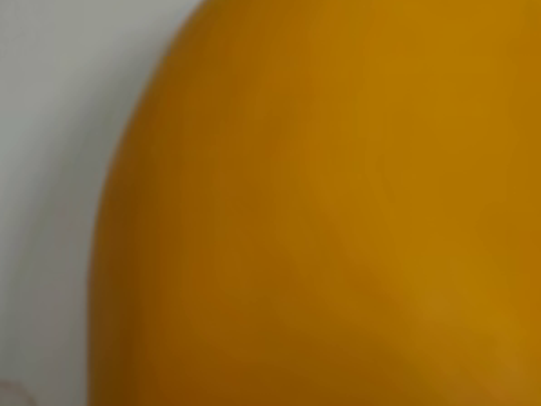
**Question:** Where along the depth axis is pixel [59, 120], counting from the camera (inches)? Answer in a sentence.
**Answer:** Seen from the camera, pixel [59, 120] lies at a depth of 6 inches.

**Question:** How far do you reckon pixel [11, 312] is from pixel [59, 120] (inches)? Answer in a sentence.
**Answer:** Measured point to point, pixel [11, 312] and pixel [59, 120] are 1 inch apart.

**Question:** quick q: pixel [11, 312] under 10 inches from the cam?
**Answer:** Yes

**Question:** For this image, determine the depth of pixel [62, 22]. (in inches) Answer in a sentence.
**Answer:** From where the picture was taken, pixel [62, 22] is about 6 inches away.

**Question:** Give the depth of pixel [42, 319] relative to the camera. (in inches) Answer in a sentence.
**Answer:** The distance from the camera to pixel [42, 319] is 6 inches.

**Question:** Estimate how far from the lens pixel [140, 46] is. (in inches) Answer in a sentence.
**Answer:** The camera's distance to pixel [140, 46] comes out to 6 inches.

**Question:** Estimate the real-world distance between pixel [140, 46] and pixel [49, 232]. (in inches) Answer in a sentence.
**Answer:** The 3D distance between pixel [140, 46] and pixel [49, 232] comes to 1 inch.

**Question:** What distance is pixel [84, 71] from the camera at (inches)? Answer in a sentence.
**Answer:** The distance from the camera to pixel [84, 71] is 6 inches.

